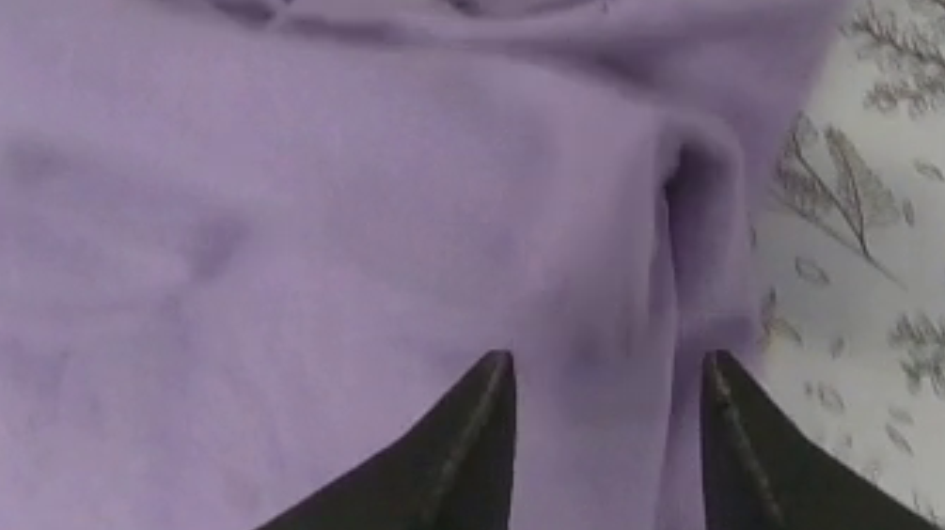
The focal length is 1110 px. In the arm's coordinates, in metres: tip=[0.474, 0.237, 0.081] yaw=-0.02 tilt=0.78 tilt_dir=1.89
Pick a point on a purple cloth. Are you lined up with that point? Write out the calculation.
Purple cloth: at (142, 207)
Going straight down, the gripper lands at: (682, 315)
Error right in the picture ≈ -0.106 m
Error up in the picture ≈ 0.015 m
Picture right, in the arm's axes = (cos(yaw), sin(yaw)) = (cos(-0.02), sin(-0.02)) = (1.000, -0.020)
Picture up, in the arm's axes = (-sin(yaw), cos(yaw)) = (0.020, 1.000)
Move = error right × picture right + error up × picture up = -0.106 × (1.000, -0.020) + 0.015 × (0.020, 1.000) = (-0.106, 0.017) m
Target = tip + move = (0.474, 0.237) + (-0.106, 0.017) = (0.368, 0.254) m
Length of the move = √((-0.106)² + 0.017²) = 0.107 m
Lined up (within 0.02 m)? 0.107 ≥ 0.02, so no
